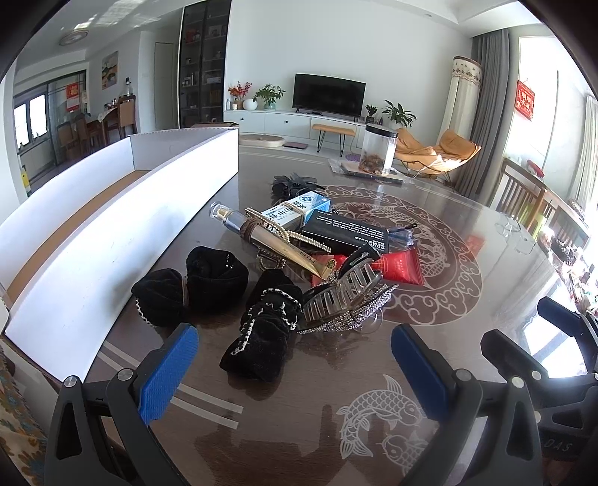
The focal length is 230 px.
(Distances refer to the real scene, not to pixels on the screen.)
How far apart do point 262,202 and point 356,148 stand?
267.7 cm

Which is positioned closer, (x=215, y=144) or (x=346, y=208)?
(x=215, y=144)

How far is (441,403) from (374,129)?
0.562m

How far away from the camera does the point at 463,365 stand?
175mm

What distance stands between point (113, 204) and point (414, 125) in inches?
125.61

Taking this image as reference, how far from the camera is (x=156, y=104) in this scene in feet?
10.205

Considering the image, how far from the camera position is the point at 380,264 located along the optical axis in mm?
226

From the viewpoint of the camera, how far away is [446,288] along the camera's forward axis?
0.260 metres

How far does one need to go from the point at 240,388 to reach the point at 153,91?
5048 millimetres

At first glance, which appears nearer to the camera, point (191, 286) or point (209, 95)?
point (191, 286)

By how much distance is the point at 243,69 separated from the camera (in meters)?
2.288

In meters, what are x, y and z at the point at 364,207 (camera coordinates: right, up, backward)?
(0.131, 0.096, -0.400)

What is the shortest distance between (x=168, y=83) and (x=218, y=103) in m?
1.642

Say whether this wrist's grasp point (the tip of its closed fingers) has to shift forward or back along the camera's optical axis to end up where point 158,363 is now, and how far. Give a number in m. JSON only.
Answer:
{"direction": "back", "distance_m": 0.062}

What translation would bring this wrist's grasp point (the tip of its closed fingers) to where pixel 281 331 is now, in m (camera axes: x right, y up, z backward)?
(-0.007, -0.017, -0.030)

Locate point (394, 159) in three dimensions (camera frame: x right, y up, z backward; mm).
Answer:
(951, 931, -1850)

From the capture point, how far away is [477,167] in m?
1.790

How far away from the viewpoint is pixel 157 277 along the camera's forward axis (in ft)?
0.592

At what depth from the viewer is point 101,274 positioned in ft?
0.508

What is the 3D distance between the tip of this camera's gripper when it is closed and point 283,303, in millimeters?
41

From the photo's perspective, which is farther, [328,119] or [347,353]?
[328,119]

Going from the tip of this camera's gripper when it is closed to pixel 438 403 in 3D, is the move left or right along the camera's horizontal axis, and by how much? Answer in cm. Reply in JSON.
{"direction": "right", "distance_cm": 5.0}

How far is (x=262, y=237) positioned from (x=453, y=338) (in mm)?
237

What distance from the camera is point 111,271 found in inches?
6.68

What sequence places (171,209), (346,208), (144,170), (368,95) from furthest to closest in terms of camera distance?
(368,95), (144,170), (346,208), (171,209)

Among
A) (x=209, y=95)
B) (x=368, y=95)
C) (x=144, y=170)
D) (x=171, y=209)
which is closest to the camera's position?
(x=171, y=209)

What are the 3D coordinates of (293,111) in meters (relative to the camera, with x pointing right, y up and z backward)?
(0.018, 1.960, -2.585)
